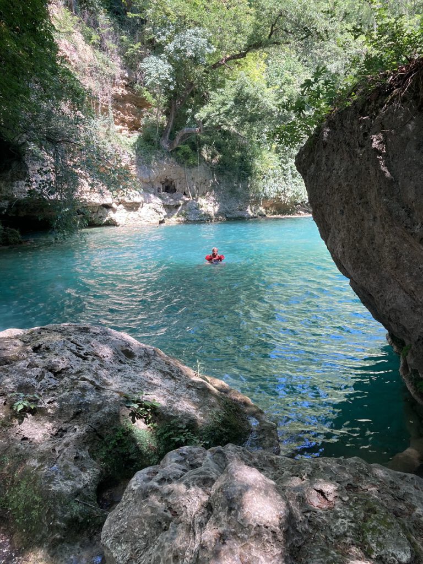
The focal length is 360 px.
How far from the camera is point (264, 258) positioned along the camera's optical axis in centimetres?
1479

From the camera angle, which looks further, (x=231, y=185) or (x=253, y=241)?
(x=231, y=185)

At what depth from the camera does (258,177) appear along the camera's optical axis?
3111cm

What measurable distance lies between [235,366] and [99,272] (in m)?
8.39

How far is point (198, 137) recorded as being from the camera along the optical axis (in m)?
29.8

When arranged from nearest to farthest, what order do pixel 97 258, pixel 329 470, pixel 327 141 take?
pixel 329 470, pixel 327 141, pixel 97 258

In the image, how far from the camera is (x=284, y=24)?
25.4 metres

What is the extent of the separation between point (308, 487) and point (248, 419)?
207 centimetres

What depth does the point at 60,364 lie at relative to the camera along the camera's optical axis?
334 cm

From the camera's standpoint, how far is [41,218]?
9.73m

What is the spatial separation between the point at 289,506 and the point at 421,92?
300 centimetres

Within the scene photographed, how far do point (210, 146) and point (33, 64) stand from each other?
2332 centimetres

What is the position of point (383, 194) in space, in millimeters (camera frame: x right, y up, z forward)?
(1579, 801, 3314)

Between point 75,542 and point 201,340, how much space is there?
483 centimetres

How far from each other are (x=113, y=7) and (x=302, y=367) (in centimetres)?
3286

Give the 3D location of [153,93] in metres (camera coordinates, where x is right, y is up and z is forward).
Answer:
(-4.30, 13.96, 26.75)

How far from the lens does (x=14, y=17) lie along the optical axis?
8.12 meters

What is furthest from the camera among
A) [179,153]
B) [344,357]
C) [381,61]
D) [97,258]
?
[179,153]

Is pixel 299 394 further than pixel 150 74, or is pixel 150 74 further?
pixel 150 74

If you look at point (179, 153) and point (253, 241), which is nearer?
point (253, 241)

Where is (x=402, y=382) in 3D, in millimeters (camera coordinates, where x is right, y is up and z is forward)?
(2793, -1471, 5289)

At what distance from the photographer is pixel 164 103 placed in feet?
90.8

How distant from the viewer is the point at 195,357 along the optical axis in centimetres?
620
